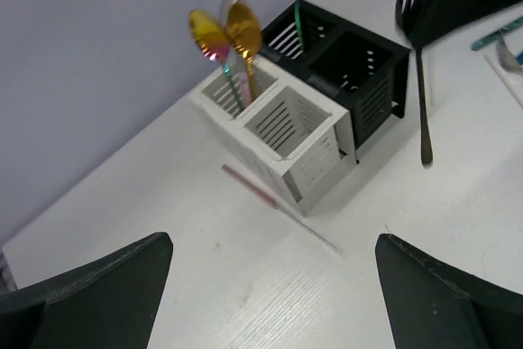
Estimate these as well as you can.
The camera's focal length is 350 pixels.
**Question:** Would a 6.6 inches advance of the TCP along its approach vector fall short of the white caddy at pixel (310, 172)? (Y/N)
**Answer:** Y

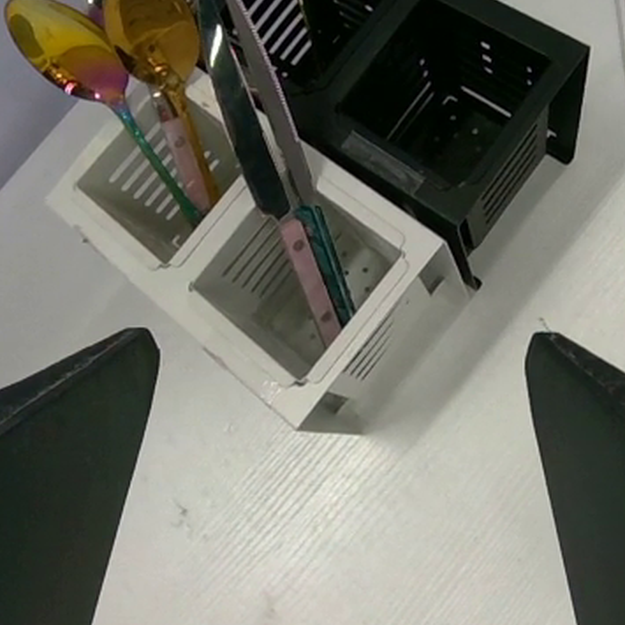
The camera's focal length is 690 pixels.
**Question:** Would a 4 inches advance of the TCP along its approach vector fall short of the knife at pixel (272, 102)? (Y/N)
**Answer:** Y

